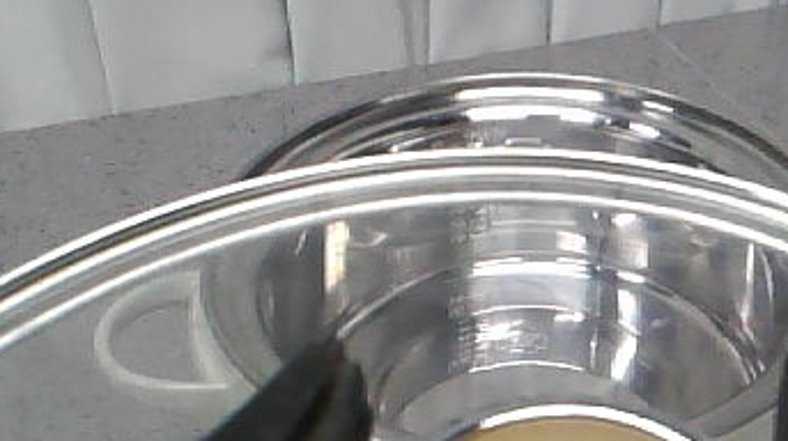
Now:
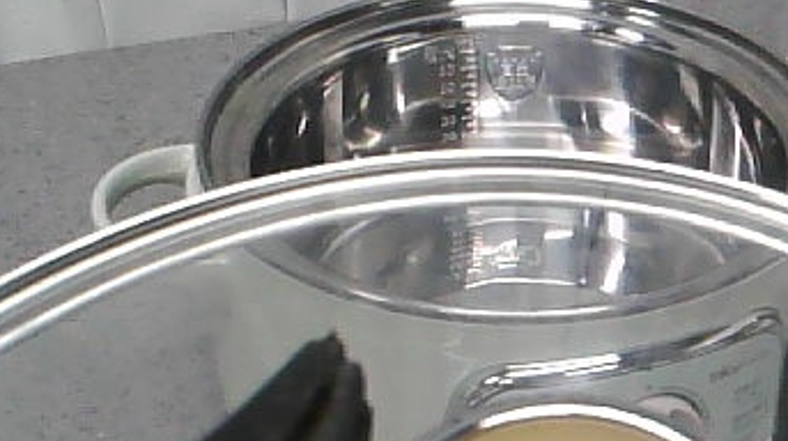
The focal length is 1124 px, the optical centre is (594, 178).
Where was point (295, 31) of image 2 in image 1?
[300, 129]
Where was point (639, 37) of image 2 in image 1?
[654, 133]
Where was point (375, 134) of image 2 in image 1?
[381, 232]
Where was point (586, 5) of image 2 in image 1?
[599, 98]
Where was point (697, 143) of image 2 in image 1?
[709, 243]
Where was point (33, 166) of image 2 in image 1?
[35, 245]
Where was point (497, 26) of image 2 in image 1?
[505, 119]
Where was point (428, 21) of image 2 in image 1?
[435, 116]
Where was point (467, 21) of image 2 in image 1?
[475, 115]
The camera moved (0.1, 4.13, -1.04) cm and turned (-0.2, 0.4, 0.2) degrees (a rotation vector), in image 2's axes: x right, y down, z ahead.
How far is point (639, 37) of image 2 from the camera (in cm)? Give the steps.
Same point in image 1: (654, 133)
Lens distortion: small
Corrected for the turn = (654, 133) rotated by (0.2, -0.4, -0.2) degrees = (646, 129)
Shift in y = 129 - 37 = 92 px
Pixels from centre = 129 - 178 = -49 px
Depth = (focal length * move down - pixels from centre * move ahead) / shift = (1124 * 4.13 - (-49) * (-1.04)) / 92 = (4642.12 - 50.96) / 92 = 4591.16 / 92 = 49.9 cm
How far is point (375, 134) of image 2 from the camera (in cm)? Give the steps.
Same point in image 1: (381, 232)
Lens distortion: small
Corrected for the turn = (381, 232) rotated by (0.2, -0.4, -0.2) degrees = (373, 229)
Shift in y = 229 - 134 = 95 px
Pixels from centre = 229 - 178 = 51 px
Depth = (focal length * move down - pixels from centre * move ahead) / shift = (1124 * 4.13 - 51 * (-1.04)) / 95 = (4642.12 - (-53.04)) / 95 = 4695.16 / 95 = 49.4 cm
